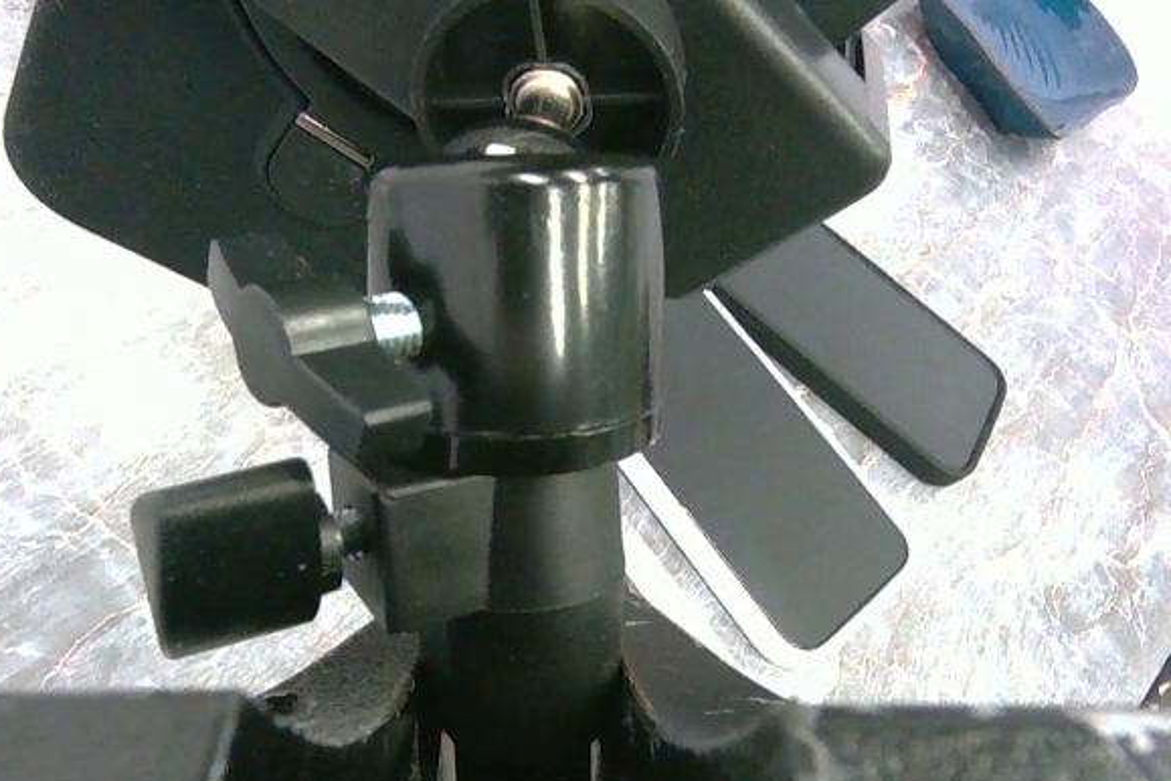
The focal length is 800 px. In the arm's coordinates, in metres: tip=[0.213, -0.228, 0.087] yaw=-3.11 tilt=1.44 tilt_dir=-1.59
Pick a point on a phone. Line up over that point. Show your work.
Phone: at (763, 504)
Where the gripper would land: (440, 667)
Error right in the picture ≈ 0.102 m
Error up in the picture ≈ 0.059 m
Picture right, in the arm's axes = (cos(yaw), sin(yaw)) = (cos(-3.11), sin(-3.11)) = (-1.000, -0.032)
Picture up, in the arm's axes = (-sin(yaw), cos(yaw)) = (0.032, -1.000)
Move = error right × picture right + error up × picture up = 0.102 × (-1.000, -0.032) + 0.059 × (0.032, -1.000) = (-0.100, -0.062) m
Target = tip + move = (0.213, -0.228) + (-0.100, -0.062) = (0.113, -0.290) m
Distance to move = √((-0.100)² + (-0.062)²) = 0.118 m
Lined up already (within 0.02 m)? 0.118 ≥ 0.02, so no
